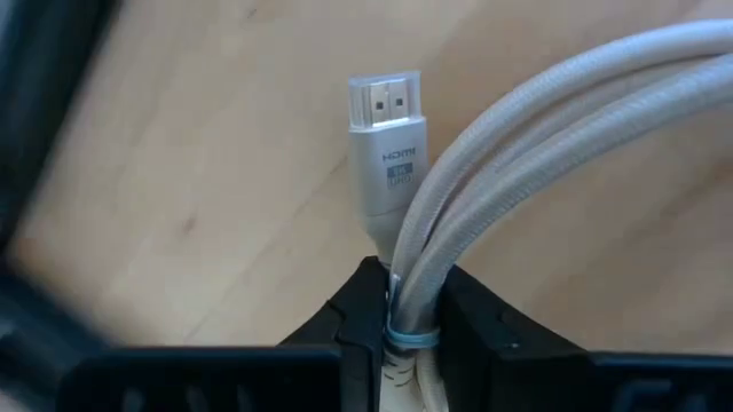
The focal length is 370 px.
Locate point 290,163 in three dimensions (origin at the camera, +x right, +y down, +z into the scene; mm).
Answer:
(-28, -17, 133)

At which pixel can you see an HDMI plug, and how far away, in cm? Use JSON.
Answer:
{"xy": [387, 136], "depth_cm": 9.1}

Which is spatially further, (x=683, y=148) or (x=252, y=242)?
(x=252, y=242)

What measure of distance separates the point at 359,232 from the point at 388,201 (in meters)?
0.044

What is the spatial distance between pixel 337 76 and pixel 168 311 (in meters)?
0.133

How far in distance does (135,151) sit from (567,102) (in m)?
0.148

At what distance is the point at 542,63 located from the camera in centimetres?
10.7

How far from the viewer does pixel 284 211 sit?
0.140 m

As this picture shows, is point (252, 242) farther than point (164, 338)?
No

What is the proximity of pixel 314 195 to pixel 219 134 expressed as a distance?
41 millimetres

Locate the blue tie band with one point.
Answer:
(409, 335)

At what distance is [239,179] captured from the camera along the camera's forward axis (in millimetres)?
139

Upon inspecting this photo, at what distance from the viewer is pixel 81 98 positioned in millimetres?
139

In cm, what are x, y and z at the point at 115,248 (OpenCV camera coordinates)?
(-11.3, 1.7, 16.3)

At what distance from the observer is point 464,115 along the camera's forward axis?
116mm

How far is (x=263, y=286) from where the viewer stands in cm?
15.5

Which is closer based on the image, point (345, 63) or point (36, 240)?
point (345, 63)

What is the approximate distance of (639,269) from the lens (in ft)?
0.402

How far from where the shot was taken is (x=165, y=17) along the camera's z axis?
0.123 meters
